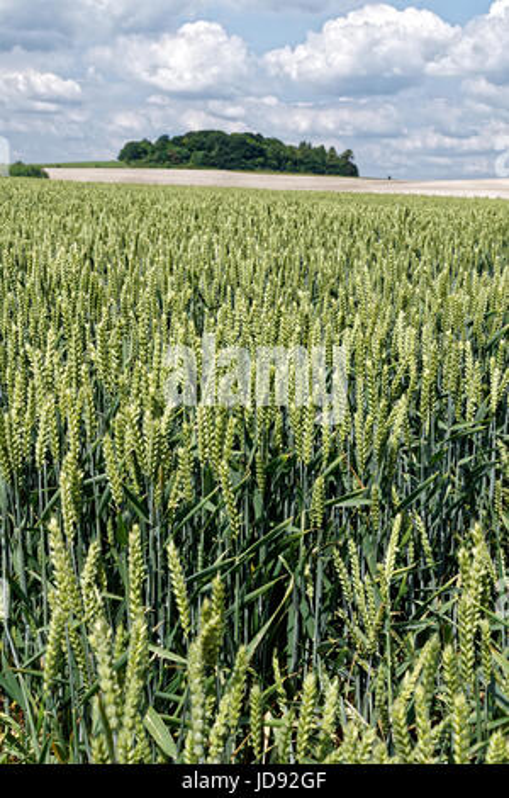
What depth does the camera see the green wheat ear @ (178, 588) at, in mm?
979

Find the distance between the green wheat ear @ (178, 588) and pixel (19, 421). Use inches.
14.0

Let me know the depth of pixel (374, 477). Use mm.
1332

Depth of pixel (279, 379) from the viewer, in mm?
1345

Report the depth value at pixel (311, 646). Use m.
1.312

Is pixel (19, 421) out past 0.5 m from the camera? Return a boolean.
true

